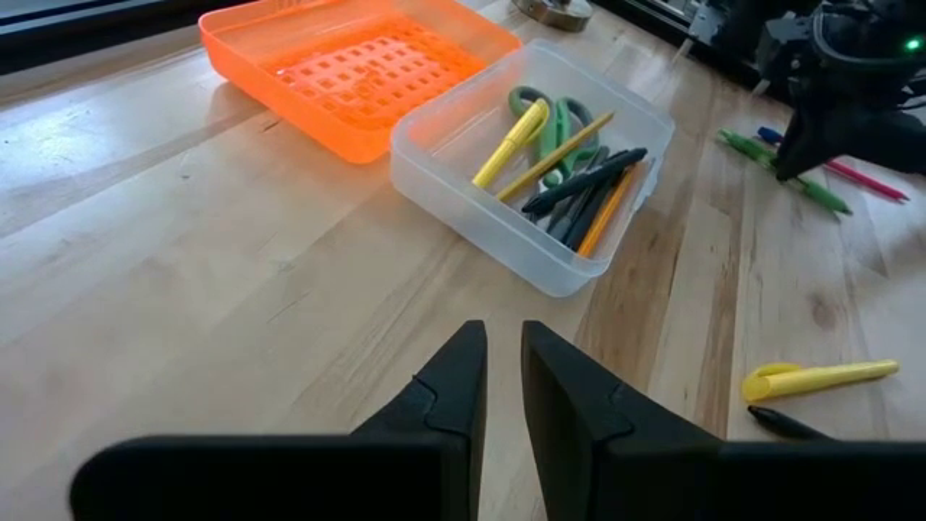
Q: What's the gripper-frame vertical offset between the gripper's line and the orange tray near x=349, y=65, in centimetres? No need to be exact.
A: up: 8
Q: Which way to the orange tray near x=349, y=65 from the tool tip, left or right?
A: left
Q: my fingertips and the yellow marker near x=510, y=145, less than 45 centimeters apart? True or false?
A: true
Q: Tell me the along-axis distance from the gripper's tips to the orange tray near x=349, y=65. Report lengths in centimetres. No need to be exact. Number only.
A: 27
